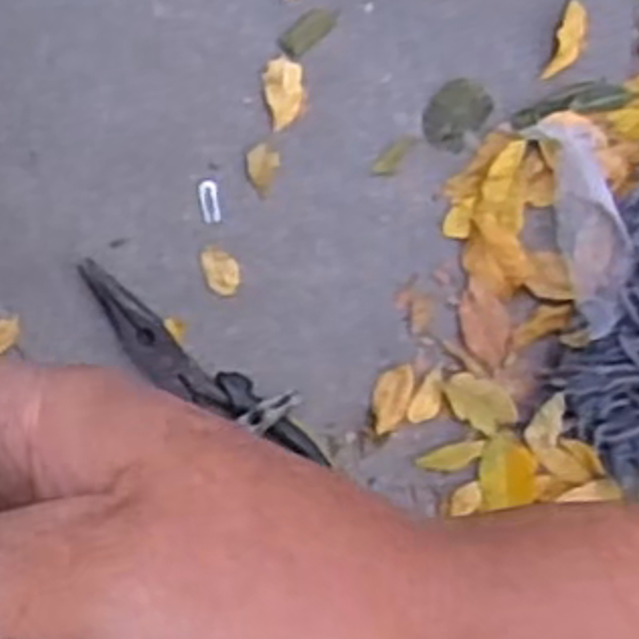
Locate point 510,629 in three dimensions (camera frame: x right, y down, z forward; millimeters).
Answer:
(33, 54, 221)

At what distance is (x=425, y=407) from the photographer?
572mm

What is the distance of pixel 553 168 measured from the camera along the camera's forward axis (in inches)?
22.58

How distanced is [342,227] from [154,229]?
3.43 inches

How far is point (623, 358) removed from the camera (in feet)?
1.785

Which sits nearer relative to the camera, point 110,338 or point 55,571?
point 55,571

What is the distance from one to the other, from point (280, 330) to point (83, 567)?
0.365m

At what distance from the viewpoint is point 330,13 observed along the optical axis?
1.864 feet

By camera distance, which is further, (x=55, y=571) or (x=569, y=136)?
(x=569, y=136)

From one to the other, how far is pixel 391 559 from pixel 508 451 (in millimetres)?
364

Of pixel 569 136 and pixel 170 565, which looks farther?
pixel 569 136

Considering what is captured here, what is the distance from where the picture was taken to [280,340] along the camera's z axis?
0.565 meters

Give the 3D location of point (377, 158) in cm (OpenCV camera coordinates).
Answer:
(2.6, -7.5, 57.5)

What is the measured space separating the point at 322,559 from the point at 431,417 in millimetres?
364

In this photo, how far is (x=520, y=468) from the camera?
1.884 feet

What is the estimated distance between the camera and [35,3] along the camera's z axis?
1.795 ft

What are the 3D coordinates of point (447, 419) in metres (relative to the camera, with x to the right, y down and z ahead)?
(0.057, 0.046, 0.574)

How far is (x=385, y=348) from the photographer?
0.572m

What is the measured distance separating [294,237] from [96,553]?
372 millimetres

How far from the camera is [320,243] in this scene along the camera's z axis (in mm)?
569

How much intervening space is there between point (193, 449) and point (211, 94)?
0.364 m
